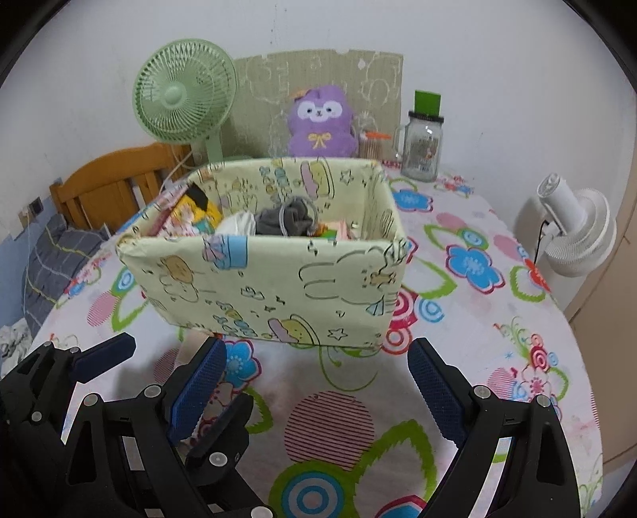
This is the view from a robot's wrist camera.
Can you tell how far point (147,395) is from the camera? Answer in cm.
6 centimetres.
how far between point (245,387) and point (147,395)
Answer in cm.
About 11 centimetres apart.
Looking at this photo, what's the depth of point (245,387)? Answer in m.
About 0.16 metres.
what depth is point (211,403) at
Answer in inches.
Roughly 6 inches from the viewpoint.
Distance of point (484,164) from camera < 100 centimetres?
yes
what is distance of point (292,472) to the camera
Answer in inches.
Around 4 inches.
